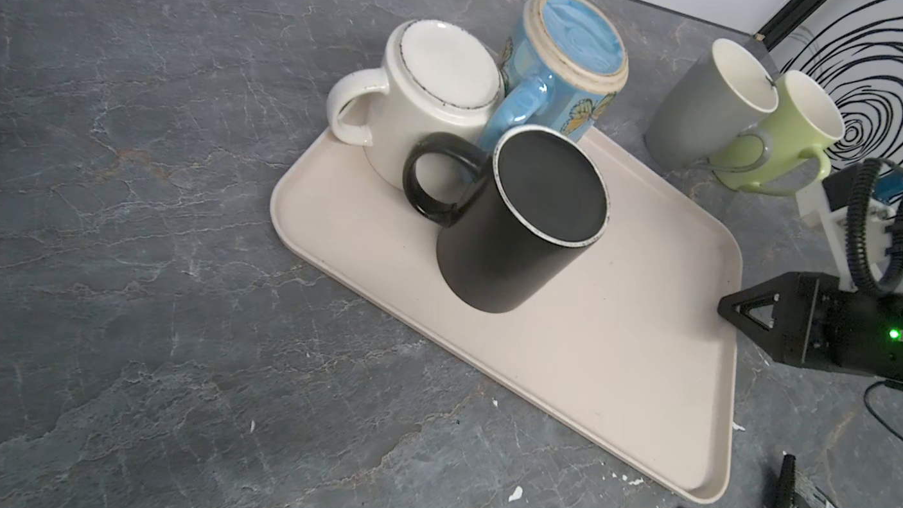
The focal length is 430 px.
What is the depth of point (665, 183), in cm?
44.4
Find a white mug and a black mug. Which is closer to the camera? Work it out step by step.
White mug: at (434, 84), depth ≈ 27.0 cm
Black mug: at (528, 215), depth ≈ 24.2 cm
Compare the depths: 24.2 < 27.0
Closer: black mug
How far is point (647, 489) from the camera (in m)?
0.312
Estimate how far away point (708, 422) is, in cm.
35.6
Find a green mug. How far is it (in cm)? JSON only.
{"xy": [803, 126], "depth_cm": 42.0}
